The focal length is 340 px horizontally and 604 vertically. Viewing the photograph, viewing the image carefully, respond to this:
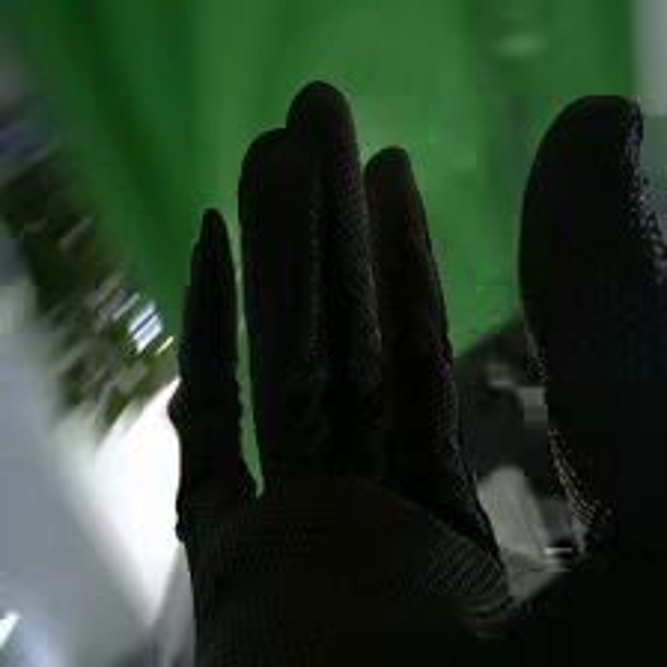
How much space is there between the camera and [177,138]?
3.894 feet

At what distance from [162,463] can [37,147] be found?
66.03 inches

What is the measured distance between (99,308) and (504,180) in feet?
9.25

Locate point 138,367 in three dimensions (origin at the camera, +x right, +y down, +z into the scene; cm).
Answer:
(-166.6, 17.4, 281.1)

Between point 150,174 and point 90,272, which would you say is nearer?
point 150,174

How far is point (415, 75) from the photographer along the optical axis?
1.12 metres

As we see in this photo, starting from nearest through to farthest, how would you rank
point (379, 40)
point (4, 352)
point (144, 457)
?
point (379, 40) → point (4, 352) → point (144, 457)

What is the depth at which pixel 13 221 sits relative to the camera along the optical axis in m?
2.24

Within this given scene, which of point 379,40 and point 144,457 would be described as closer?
point 379,40

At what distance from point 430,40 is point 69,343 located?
2690mm

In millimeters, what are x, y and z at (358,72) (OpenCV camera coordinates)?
(73, -480, 1109)

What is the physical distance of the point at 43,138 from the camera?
228.9cm

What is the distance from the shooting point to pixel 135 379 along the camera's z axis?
277.6 centimetres

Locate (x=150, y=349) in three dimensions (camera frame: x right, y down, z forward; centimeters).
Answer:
(-162.0, 9.3, 290.9)

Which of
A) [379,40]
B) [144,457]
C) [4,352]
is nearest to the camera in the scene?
[379,40]

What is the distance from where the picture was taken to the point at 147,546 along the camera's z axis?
2837 millimetres

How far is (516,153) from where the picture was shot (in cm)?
118.9

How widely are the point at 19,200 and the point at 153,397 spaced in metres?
1.18

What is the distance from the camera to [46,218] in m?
2.34

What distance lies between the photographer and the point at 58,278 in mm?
2400

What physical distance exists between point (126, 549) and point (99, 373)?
81.8 centimetres

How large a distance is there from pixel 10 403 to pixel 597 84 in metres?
3.31

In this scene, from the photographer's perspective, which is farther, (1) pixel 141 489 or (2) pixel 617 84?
(1) pixel 141 489
